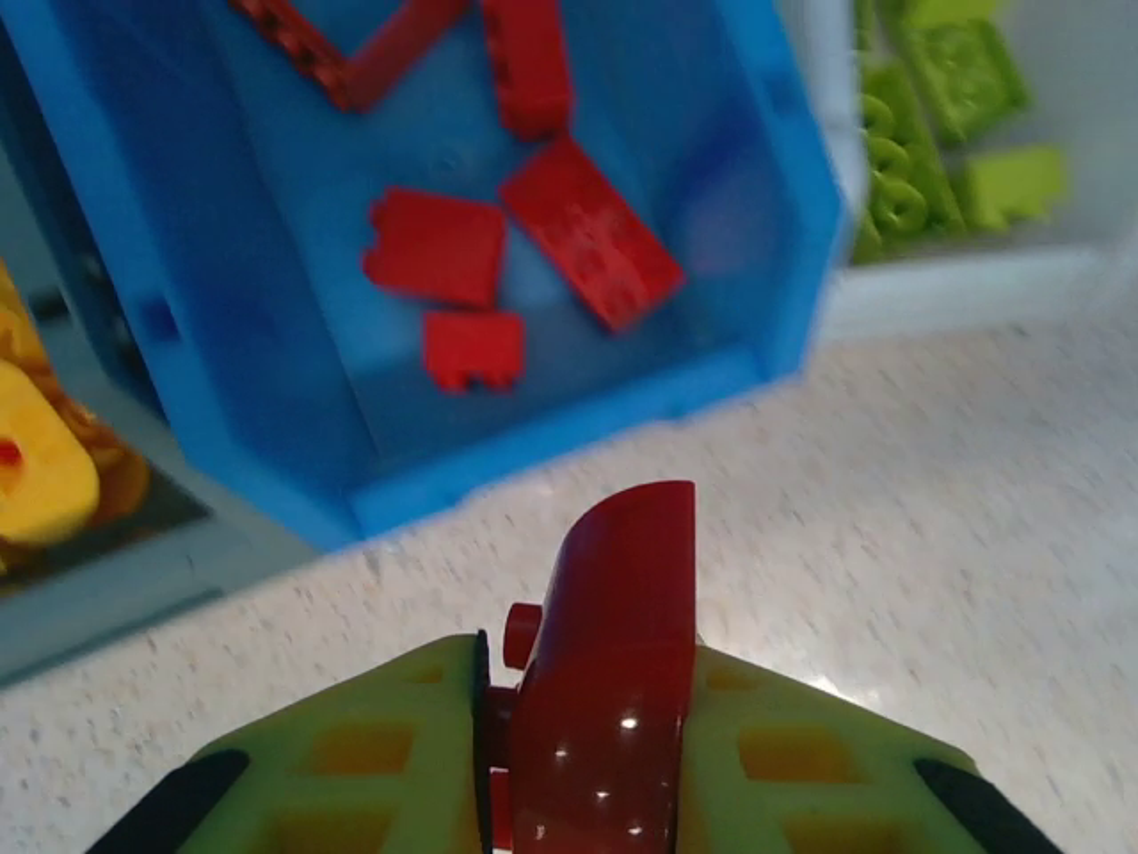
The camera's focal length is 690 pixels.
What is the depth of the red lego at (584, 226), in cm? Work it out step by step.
Real span ≈ 6.4 cm
Opposite edges: (530, 163), (652, 307)
Span in the image = √((652 - 530)² + (307 - 163)²) = 189 px
Depth = focal length × real span / span in the image = 690 × 6.4 / 189 = 23.4 cm
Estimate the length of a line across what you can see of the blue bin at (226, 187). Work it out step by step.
Real span ≈ 15.2 cm
Opposite edges: (119, 294), (784, 36)
Span in the image = √((784 - 119)² + (294 - 36)²) = 713 px
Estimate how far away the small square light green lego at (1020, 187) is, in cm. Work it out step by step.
Real span ≈ 3.5 cm
Opposite edges: (961, 198), (1068, 179)
Span in the image = √((1068 - 961)² + (198 - 179)²) = 109 px
Depth = focal length × real span / span in the image = 690 × 3.5 / 109 = 22.2 cm
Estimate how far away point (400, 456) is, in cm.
25.3
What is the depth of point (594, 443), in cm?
20.8
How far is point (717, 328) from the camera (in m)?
0.23
